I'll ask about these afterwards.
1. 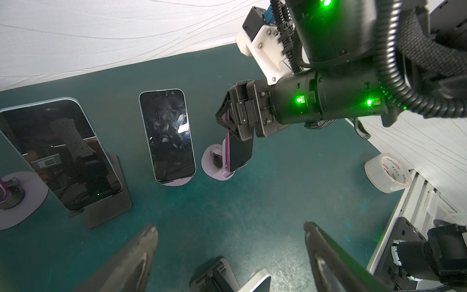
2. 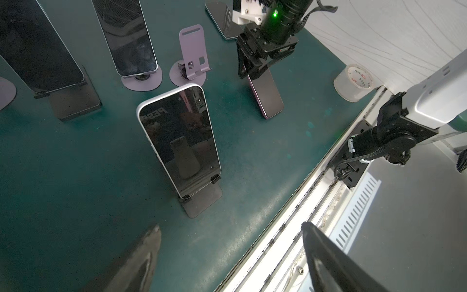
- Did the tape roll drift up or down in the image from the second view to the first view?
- down
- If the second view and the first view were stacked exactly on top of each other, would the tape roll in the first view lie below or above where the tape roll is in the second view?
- below
